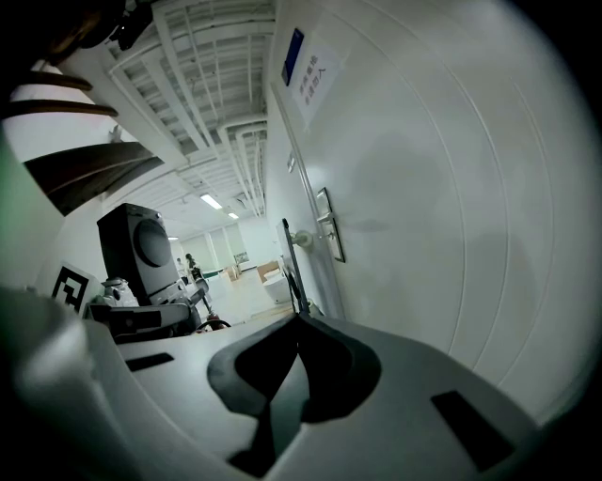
Now find how far the point at column 358, row 161 is from the point at column 350, row 165. (in mm) 40 millimeters.
Need depth of the point at column 412, row 301 from the camera. (in mm) 298 millimeters.
Let me check the distance from the point at column 412, row 301 to the point at column 235, row 133. (in mm) 1914 millimeters.
Distance of the point at column 358, row 161 from camera < 500 millimeters? Yes.
